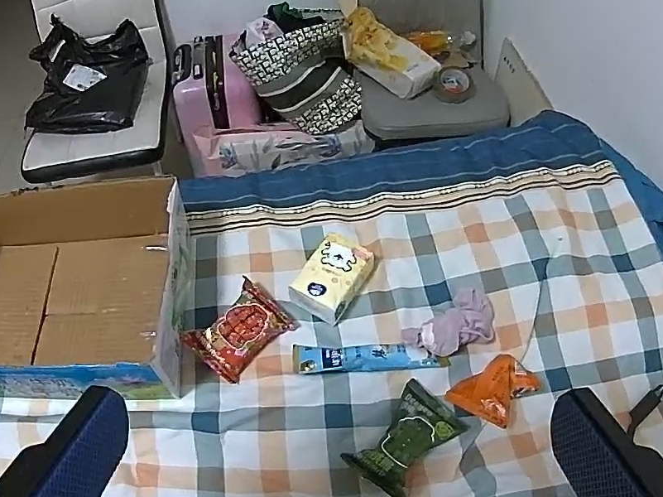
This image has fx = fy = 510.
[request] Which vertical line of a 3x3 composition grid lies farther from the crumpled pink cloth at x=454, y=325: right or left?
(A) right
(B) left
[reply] B
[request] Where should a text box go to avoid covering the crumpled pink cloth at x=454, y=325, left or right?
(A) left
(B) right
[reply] A
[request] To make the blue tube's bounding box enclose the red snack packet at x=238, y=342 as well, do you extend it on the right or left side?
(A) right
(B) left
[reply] B
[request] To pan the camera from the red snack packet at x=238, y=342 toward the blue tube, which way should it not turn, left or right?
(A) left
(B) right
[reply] A
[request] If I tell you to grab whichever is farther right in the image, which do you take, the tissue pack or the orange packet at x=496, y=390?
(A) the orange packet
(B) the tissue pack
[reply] A
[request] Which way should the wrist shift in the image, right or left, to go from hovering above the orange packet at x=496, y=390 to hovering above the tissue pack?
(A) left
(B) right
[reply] A
